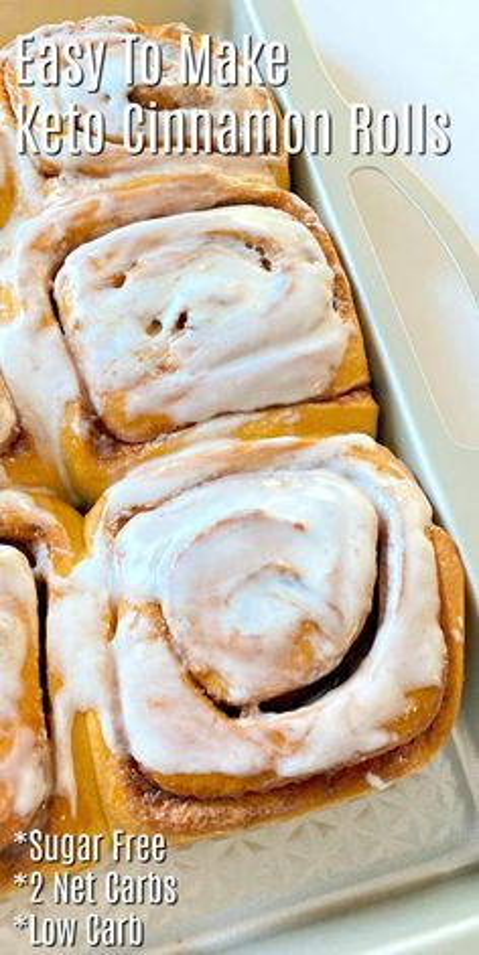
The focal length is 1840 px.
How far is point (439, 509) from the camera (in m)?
0.409
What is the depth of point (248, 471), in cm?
40.4
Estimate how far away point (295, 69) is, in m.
0.483
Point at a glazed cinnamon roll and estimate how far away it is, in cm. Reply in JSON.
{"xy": [260, 631], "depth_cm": 37.7}
